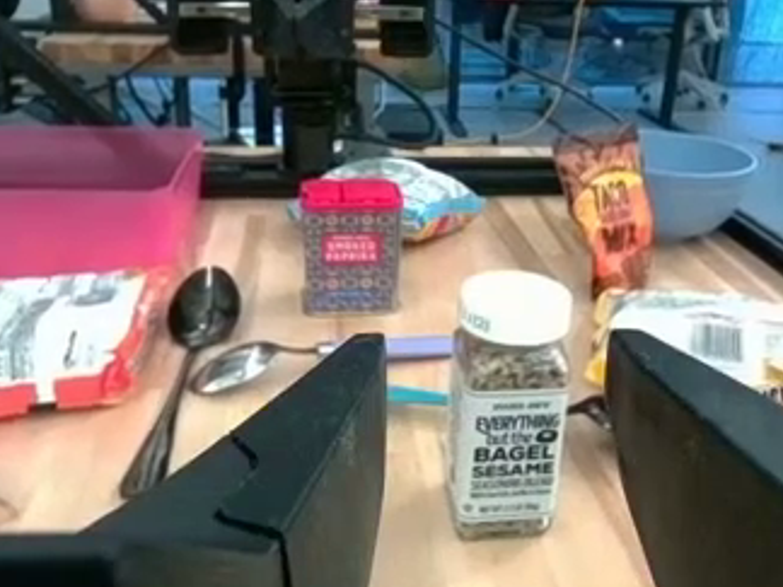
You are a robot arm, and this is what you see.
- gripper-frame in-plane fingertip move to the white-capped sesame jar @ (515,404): Right by 2 cm, down by 12 cm.
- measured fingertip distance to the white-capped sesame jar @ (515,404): 21 cm.
